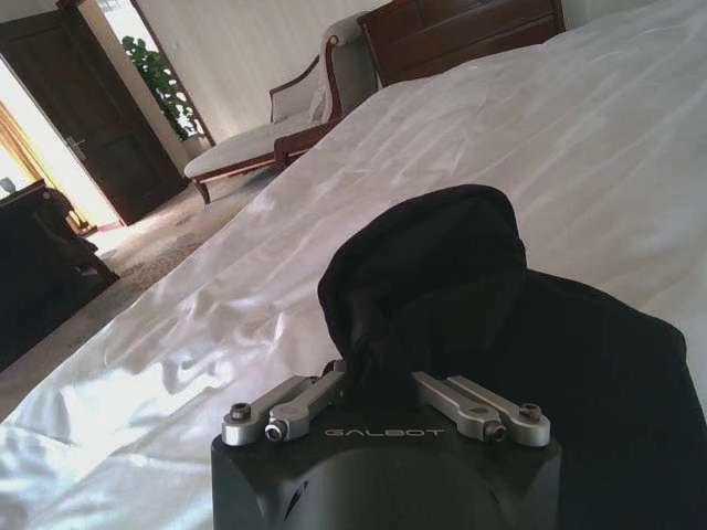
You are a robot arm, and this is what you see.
Which is further off, the spot at <411, 116> or the spot at <188, 390>? The spot at <411, 116>.
is the spot at <167, 122> closer than 40 ft to the camera
(yes/no) Yes.
Are the camera and the spot at <523, 73> separated by more than 2 ft? (yes/no) Yes.
